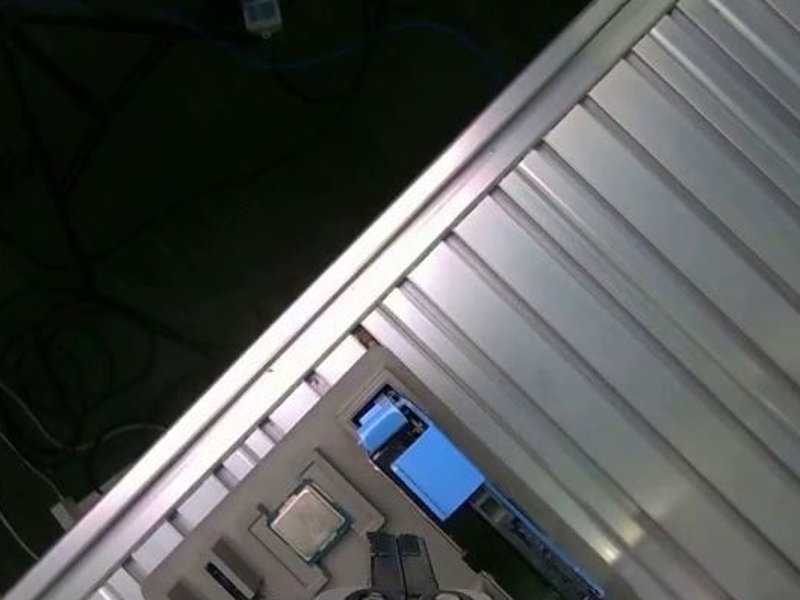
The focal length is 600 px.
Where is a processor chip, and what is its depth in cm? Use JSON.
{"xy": [307, 520], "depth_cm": 34.1}
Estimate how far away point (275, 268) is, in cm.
120.7
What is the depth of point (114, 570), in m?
0.362
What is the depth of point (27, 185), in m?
1.221
